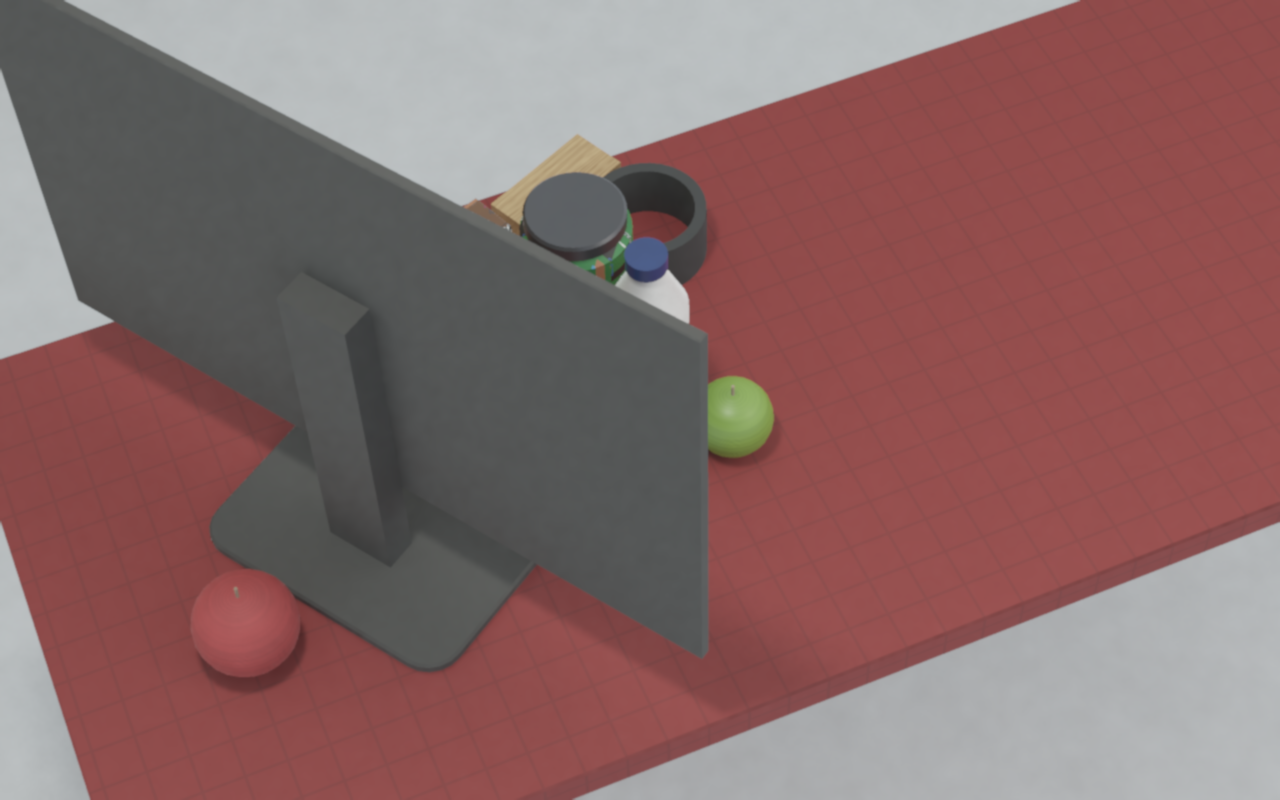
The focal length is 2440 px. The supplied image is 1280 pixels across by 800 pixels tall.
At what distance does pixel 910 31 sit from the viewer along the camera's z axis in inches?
121.40

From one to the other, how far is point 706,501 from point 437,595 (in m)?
0.32

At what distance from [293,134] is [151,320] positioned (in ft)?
1.18

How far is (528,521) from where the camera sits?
63.71 inches

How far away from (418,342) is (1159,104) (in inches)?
30.07

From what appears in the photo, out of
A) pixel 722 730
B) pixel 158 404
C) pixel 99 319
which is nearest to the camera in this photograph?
pixel 722 730

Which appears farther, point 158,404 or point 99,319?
point 99,319

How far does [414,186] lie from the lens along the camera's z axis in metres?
1.41

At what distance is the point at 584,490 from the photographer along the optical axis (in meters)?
1.54

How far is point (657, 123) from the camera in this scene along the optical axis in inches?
118.13

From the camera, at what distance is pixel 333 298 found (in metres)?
1.54

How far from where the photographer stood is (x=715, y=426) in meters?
1.76

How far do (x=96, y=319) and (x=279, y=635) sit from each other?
126.4 centimetres

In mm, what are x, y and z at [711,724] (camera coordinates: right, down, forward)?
(49, 222, 1671)

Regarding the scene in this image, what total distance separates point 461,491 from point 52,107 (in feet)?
1.21

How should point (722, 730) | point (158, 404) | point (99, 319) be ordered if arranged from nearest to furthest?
point (722, 730), point (158, 404), point (99, 319)

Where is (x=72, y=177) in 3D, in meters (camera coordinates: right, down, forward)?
(-0.386, -0.151, 1.660)

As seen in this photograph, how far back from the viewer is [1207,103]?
6.564ft

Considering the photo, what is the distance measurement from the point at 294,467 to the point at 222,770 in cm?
24.5

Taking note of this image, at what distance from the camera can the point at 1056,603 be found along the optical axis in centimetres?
174.2

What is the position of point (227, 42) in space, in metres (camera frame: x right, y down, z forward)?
(-0.525, -0.455, 3.101)
